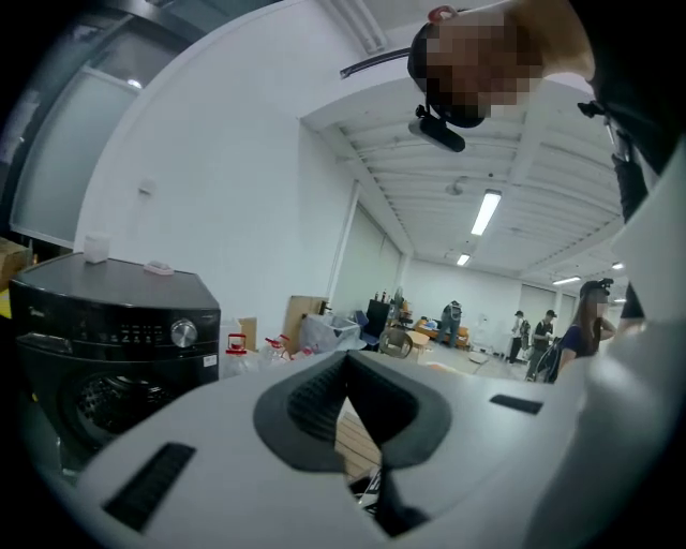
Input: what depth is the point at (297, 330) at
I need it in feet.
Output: 5 ft.
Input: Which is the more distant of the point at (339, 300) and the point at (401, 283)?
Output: The point at (401, 283) is further.
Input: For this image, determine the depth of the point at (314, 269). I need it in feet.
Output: 6 ft or so.
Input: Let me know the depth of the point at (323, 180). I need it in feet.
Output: Around 5 ft.
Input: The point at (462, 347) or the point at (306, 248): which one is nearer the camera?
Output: The point at (306, 248) is closer.
